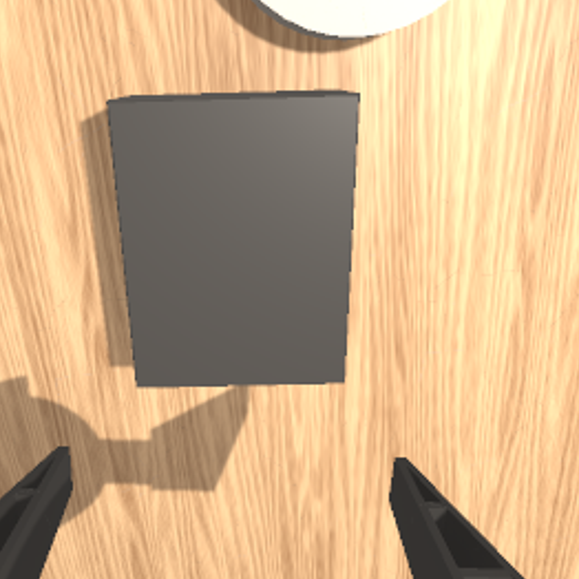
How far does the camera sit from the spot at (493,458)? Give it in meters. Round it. 0.32 meters
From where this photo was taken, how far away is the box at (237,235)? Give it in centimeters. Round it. 21 centimeters
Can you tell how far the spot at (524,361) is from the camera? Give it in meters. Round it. 0.30 meters
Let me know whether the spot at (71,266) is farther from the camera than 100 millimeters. yes
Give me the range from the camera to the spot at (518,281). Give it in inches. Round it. 11 inches
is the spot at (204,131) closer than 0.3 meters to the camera yes
